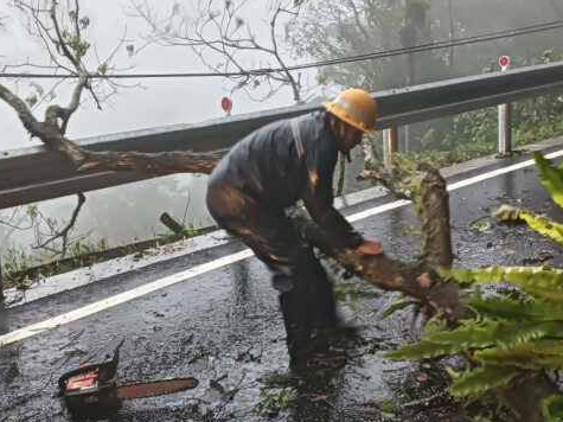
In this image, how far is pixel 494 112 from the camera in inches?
925

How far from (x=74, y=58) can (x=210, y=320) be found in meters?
5.26

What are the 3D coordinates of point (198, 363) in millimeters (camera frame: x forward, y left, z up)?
(3954, 440, -807)

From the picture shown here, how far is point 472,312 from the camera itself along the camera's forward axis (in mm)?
3232

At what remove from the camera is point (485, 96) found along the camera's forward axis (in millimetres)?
9243

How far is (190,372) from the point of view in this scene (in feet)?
12.6

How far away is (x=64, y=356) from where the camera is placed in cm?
413

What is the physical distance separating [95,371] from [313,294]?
118 centimetres

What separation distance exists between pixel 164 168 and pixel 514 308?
114 inches

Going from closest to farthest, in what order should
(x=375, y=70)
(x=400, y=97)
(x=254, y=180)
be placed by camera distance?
(x=254, y=180)
(x=400, y=97)
(x=375, y=70)

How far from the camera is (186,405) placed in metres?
3.47

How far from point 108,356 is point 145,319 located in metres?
0.94

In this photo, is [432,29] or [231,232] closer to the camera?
[231,232]

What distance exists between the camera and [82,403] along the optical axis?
3.40m

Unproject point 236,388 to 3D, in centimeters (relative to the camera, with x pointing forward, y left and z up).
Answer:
(360, 22, -85)

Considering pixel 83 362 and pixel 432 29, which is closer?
pixel 83 362

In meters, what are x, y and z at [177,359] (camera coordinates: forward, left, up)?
(4.03, 0.56, -0.80)

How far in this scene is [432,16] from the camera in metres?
39.2

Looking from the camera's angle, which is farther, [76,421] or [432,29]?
[432,29]

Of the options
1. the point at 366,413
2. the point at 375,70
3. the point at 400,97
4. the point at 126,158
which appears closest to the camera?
the point at 366,413

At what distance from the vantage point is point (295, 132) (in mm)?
3872

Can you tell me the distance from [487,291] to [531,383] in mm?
1758

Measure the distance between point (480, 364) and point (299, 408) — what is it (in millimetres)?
879
